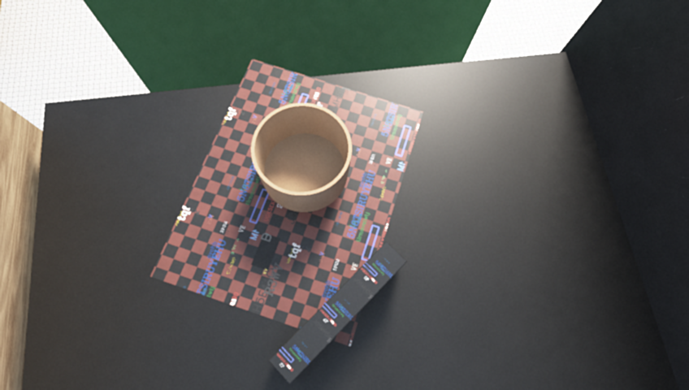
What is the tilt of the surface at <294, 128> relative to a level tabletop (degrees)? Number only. 89
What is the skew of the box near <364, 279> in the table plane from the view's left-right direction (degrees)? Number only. 45
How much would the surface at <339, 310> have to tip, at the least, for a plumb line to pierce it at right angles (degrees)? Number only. 0
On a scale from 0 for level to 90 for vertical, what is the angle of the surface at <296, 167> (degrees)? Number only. 0
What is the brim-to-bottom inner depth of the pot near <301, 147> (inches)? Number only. 4
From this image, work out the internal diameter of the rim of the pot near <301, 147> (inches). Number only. 6
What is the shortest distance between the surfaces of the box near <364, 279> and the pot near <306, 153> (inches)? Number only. 4
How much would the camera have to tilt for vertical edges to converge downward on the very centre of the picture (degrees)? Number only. 18
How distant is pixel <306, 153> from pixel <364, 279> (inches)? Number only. 10
